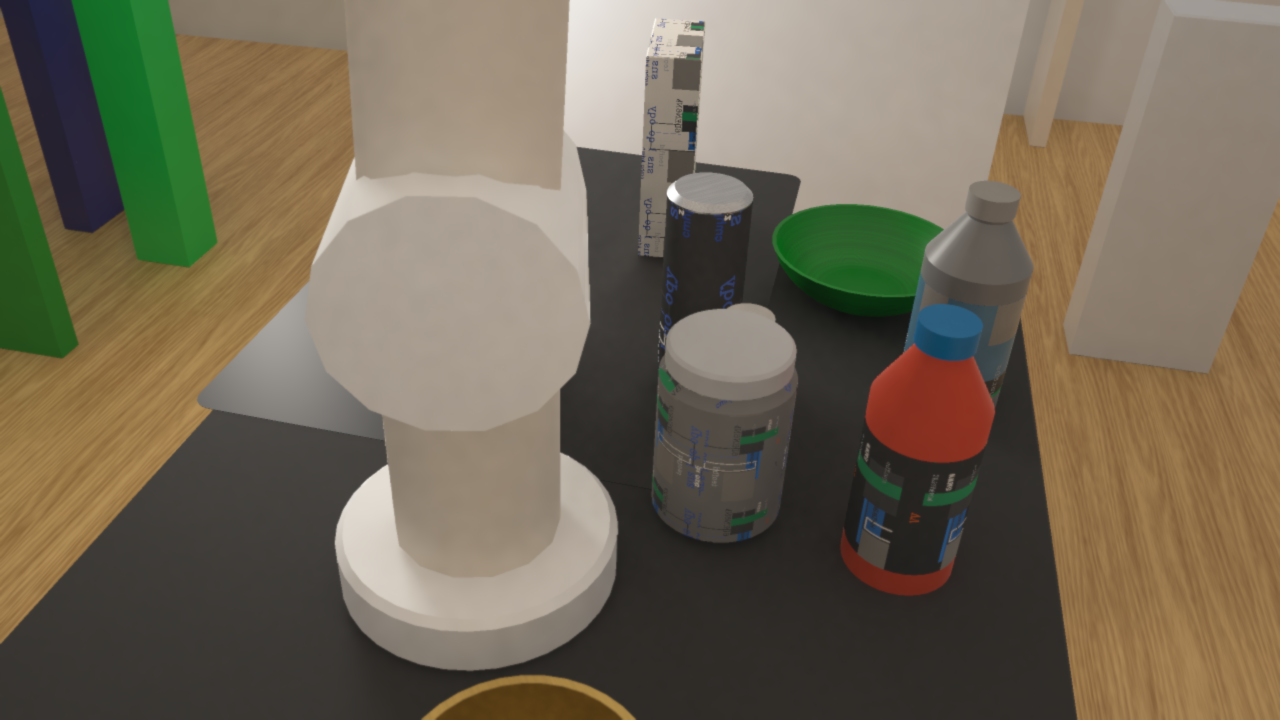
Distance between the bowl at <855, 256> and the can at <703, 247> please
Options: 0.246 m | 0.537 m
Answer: 0.246 m
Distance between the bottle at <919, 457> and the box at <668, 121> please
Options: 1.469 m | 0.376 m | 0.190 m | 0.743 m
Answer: 0.376 m
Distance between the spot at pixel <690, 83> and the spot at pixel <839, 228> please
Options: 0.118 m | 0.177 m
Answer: 0.177 m
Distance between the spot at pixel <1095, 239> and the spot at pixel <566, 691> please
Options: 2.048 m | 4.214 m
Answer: 2.048 m
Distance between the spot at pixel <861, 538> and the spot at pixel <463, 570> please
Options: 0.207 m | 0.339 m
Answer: 0.207 m
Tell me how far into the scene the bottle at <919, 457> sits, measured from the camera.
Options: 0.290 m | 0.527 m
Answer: 0.527 m
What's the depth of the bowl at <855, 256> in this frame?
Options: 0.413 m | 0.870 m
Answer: 0.870 m
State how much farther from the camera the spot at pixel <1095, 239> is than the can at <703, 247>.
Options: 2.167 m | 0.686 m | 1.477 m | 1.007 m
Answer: 1.477 m
